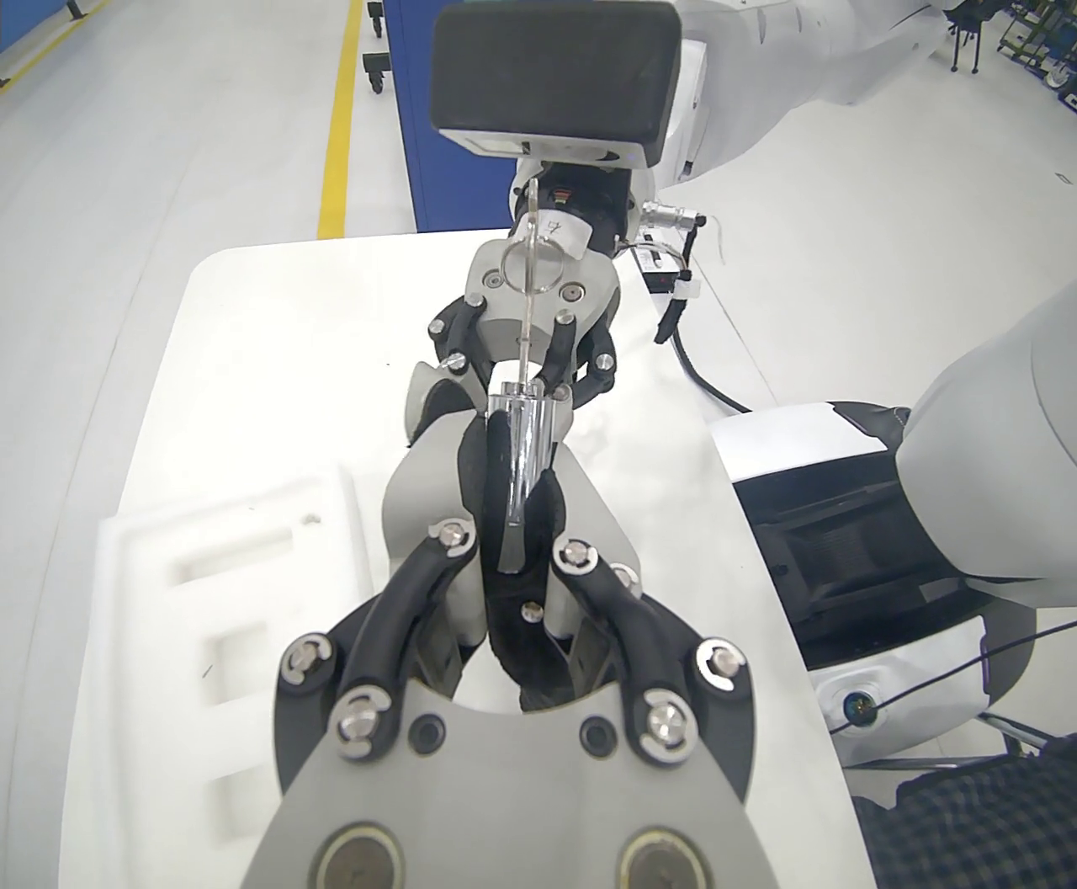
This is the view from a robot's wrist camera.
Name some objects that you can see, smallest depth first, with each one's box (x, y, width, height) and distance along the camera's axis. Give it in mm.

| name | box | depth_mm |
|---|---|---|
| white foam tray | [61, 470, 311, 419] | 303 |
| blue cabinet | [384, 0, 131, 232] | 1028 |

